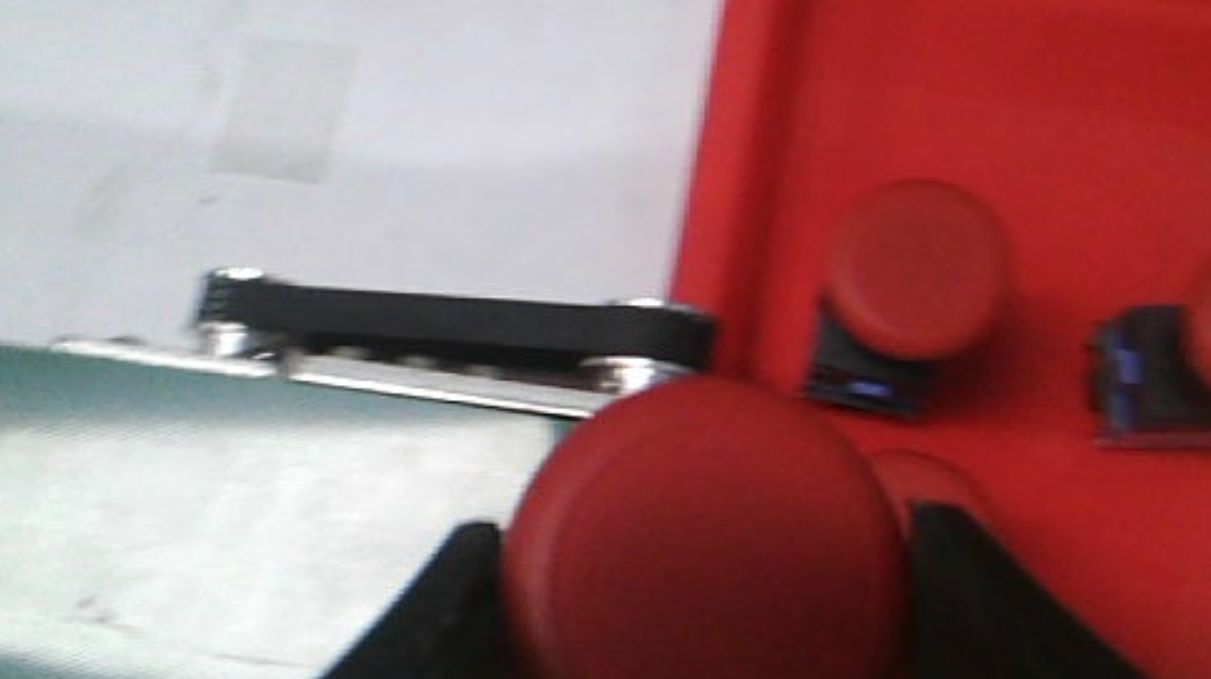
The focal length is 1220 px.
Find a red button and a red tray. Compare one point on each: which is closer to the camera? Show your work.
Red button: pixel (708, 554), depth ≈ 10.6 cm
Red tray: pixel (1169, 51), depth ≈ 34.9 cm
Comparison: 10.6 < 34.9
Answer: red button
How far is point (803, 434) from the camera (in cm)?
11.3
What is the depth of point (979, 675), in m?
0.090
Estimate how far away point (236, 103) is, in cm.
34.2
